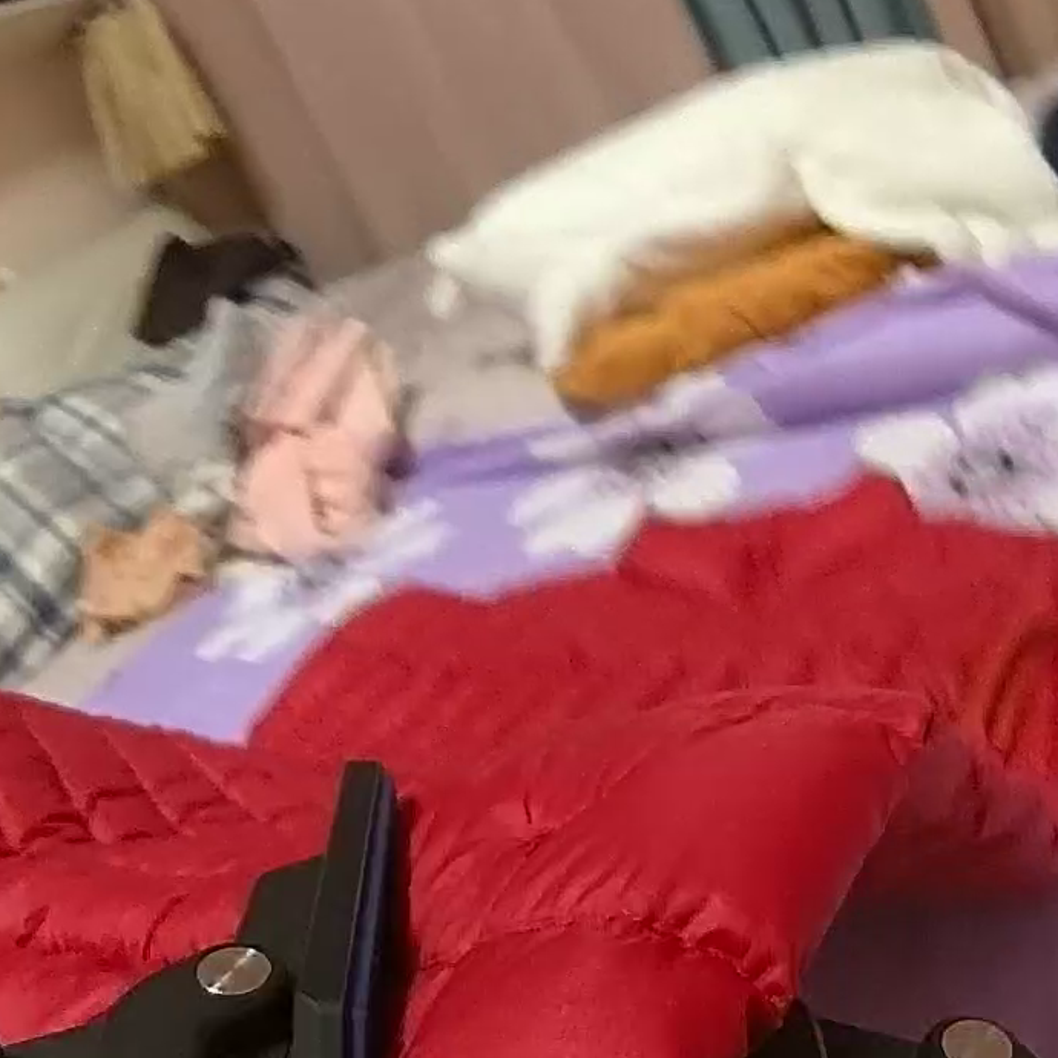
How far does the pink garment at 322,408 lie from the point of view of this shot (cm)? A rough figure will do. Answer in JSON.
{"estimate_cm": 91}
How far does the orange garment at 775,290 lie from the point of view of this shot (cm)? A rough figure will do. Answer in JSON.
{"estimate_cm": 63}
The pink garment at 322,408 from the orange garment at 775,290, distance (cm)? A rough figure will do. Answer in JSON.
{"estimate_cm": 45}
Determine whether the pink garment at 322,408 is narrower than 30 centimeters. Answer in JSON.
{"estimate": true}
